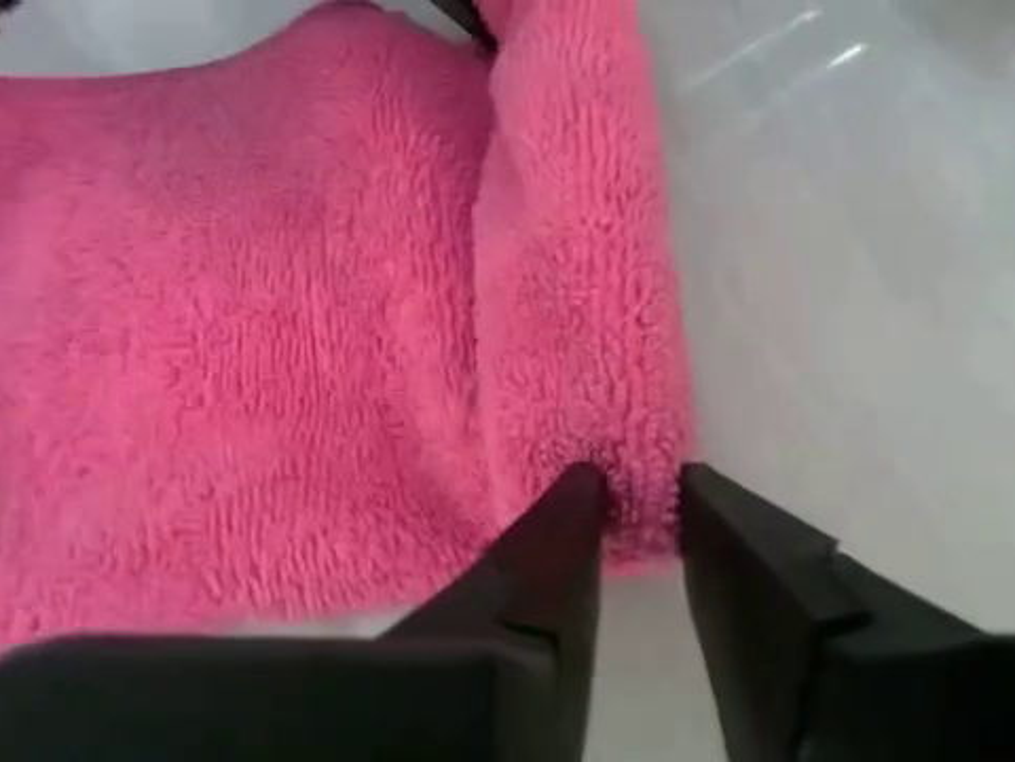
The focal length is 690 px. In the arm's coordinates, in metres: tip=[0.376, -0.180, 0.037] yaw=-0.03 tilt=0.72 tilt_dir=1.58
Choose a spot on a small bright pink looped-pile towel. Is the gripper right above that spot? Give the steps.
Small bright pink looped-pile towel: at (316, 318)
Where the gripper would land: (642, 507)
Gap right in the image ≈ -0.069 m
Gap up in the image ≈ 0.048 m
Image right, in the arm's axes = (cos(yaw), sin(yaw)) = (cos(-0.03), sin(-0.03)) = (1.000, -0.030)
Image up, in the arm's axes = (-sin(yaw), cos(yaw)) = (0.030, 1.000)
Move = gap right · image right + gap up · image up = -0.069 · (1.000, -0.030) + 0.048 · (0.030, 1.000) = (-0.068, 0.050) m
New position = tip + move = (0.376, -0.180) + (-0.068, 0.050) = (0.308, -0.130) m
Distance to move = √((-0.068)² + 0.050²) = 0.084 m
Lined up (within 0.02 m)? 0.084 ≥ 0.02, so no
